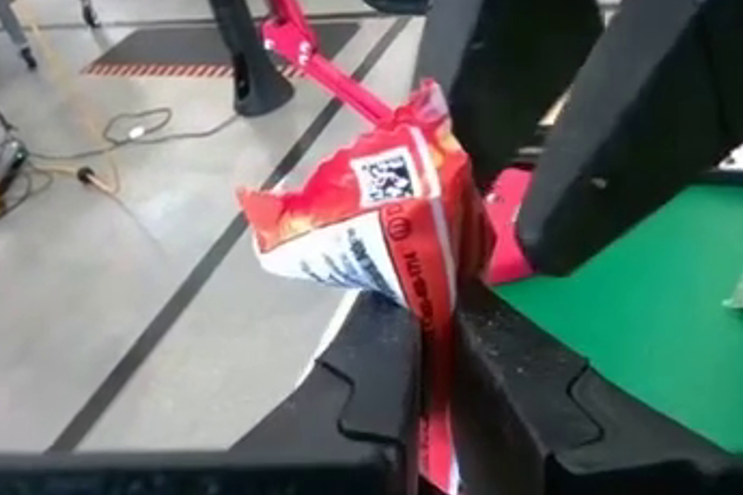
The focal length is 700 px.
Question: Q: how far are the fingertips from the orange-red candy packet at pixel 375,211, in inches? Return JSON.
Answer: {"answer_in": 0.9}

